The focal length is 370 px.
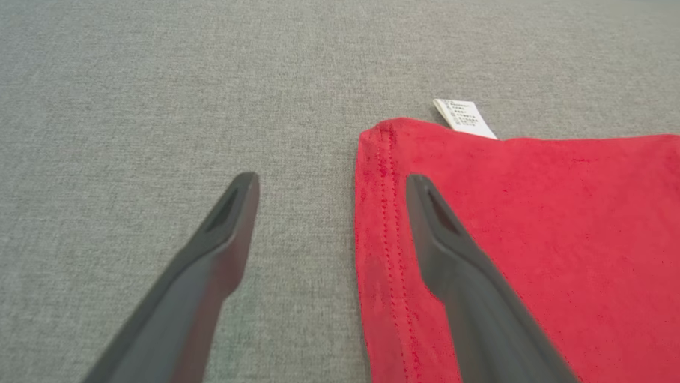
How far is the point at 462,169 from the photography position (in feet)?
0.586

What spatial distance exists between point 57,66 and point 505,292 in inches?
10.21

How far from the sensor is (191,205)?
0.162 m

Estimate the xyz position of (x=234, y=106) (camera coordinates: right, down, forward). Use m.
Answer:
(-0.057, -0.046, 0.194)

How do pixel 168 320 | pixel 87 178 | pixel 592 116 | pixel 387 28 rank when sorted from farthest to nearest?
1. pixel 387 28
2. pixel 592 116
3. pixel 87 178
4. pixel 168 320

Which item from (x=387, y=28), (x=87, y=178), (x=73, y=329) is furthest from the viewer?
(x=387, y=28)

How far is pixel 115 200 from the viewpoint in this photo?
0.160 m

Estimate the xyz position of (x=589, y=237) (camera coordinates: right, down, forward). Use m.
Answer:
(0.112, 0.020, 0.170)

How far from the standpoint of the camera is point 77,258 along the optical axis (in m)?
0.146

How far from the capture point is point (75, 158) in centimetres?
17.0

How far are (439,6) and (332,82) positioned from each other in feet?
0.421

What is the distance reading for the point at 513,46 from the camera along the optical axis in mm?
246

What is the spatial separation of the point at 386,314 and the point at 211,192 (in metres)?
0.092

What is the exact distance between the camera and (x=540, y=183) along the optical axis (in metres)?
0.180

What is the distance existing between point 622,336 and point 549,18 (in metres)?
0.234

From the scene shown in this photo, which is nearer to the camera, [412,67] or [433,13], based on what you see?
[412,67]

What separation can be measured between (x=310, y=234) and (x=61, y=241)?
106mm

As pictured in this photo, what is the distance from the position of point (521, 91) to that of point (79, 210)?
24.4 centimetres

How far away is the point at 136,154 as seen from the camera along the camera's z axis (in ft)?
0.569

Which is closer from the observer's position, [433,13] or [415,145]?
[415,145]

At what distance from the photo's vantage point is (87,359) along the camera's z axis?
129 millimetres

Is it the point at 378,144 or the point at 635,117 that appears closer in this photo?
the point at 378,144

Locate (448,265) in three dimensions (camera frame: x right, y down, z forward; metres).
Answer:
(0.023, 0.016, 0.081)
